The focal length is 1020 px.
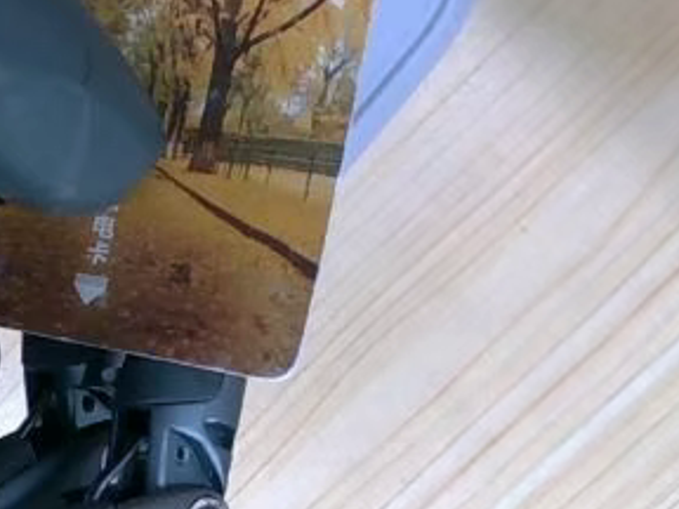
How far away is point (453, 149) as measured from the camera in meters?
0.239

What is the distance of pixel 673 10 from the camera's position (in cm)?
24.7

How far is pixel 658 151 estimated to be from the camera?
256 millimetres

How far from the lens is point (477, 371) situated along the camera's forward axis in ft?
0.840

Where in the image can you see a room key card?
[173, 36]

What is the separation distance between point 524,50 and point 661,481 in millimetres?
121

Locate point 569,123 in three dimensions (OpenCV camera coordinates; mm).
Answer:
(50, -29, 246)

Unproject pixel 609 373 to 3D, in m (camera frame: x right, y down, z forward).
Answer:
(0.065, 0.030, 0.268)

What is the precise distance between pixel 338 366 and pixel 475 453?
1.76 inches

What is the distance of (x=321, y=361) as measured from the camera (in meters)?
0.243

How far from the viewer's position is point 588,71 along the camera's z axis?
0.802 feet

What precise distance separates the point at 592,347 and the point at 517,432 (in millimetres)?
28

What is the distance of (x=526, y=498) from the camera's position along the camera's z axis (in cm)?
27.1

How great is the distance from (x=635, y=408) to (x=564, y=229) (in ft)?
0.176

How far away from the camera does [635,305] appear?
26.5cm
